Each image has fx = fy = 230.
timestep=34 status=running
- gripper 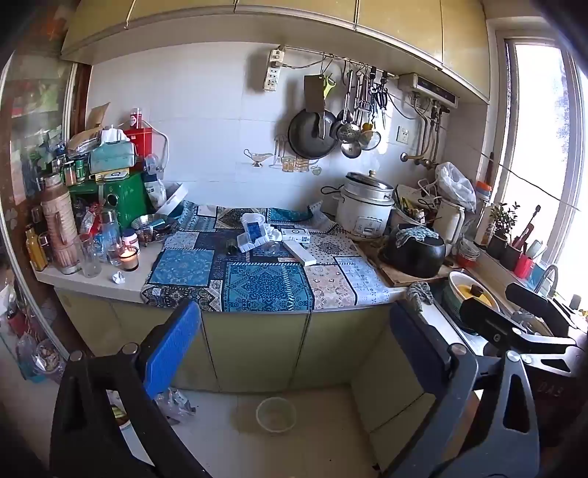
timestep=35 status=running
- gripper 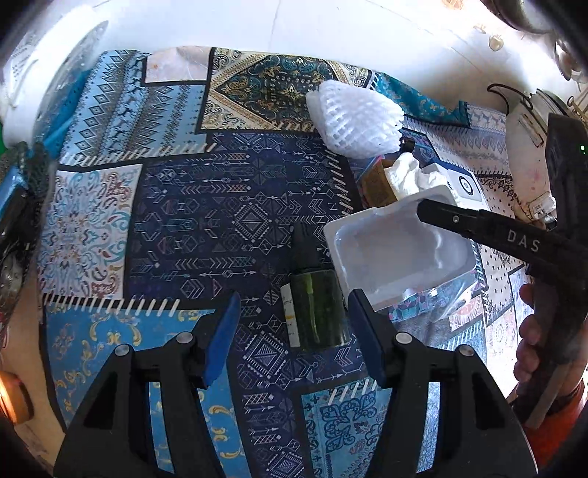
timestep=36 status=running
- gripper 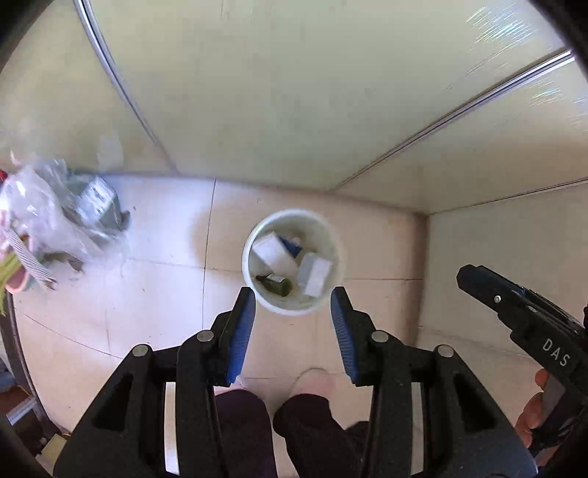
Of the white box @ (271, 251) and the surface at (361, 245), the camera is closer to the white box @ (271, 251).
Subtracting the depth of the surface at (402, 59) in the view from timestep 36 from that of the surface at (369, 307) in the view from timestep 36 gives 0.414 metres.
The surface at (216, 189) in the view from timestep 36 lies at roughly 0.424 metres from the camera.
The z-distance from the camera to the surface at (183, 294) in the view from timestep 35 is 0.151 metres.
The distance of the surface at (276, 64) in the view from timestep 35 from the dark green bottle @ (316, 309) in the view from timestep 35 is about 0.295 metres.
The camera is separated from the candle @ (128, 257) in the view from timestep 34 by 0.564 metres.
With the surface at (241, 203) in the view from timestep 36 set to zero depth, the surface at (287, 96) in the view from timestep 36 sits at -0.253 metres.
